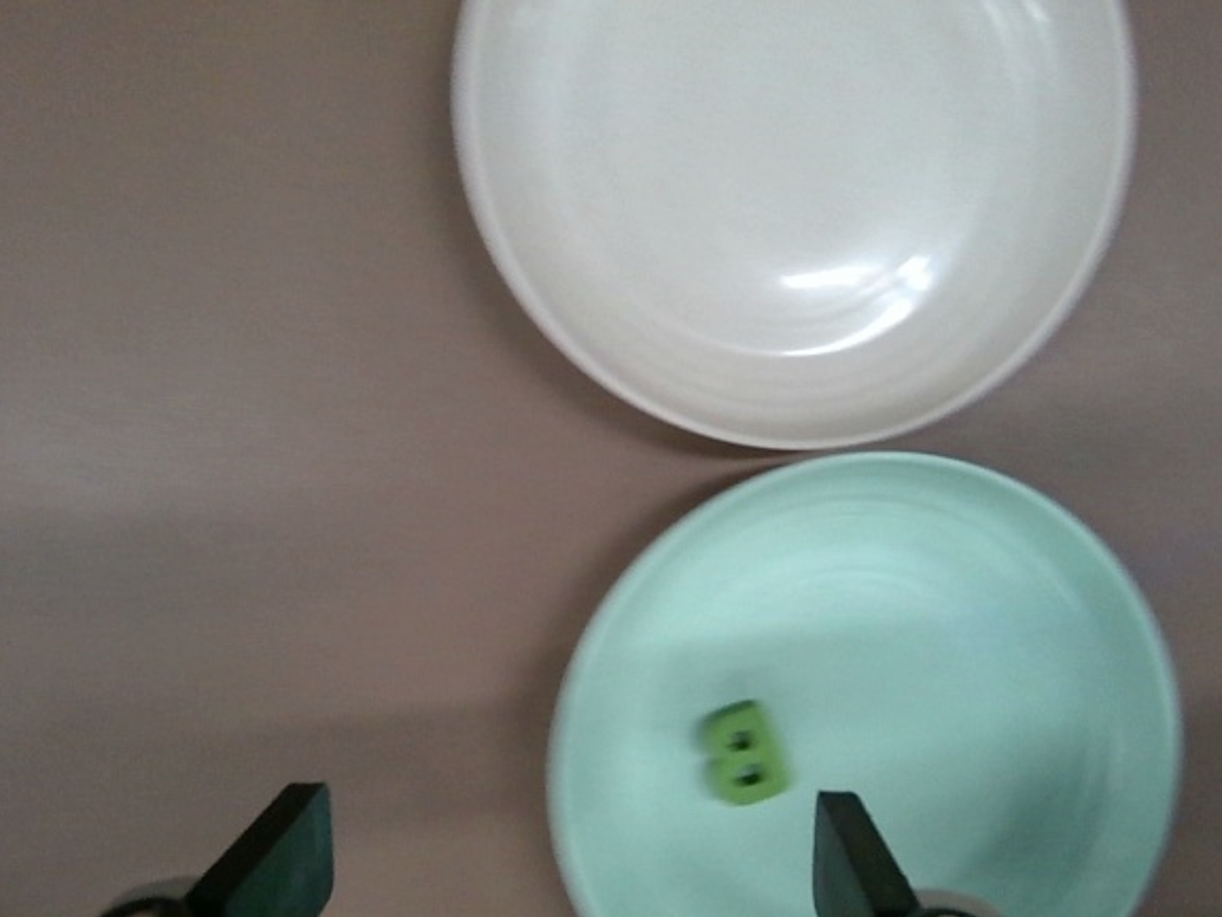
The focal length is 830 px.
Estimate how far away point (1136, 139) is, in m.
0.268
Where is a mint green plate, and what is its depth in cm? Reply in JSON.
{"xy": [951, 659], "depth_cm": 27.0}
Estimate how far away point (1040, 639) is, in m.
0.269
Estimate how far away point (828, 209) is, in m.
0.259
